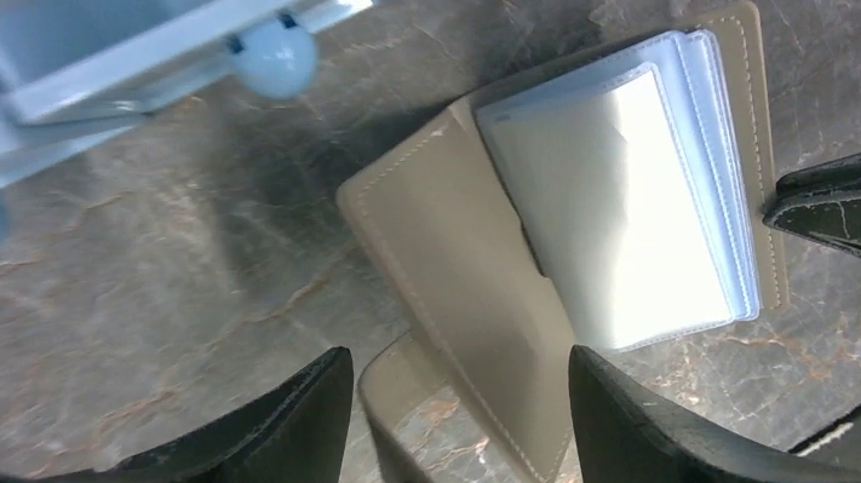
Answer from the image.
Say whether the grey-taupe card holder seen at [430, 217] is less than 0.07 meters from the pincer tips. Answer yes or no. yes
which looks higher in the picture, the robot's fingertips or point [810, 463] the robot's fingertips
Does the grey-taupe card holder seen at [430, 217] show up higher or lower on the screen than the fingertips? higher
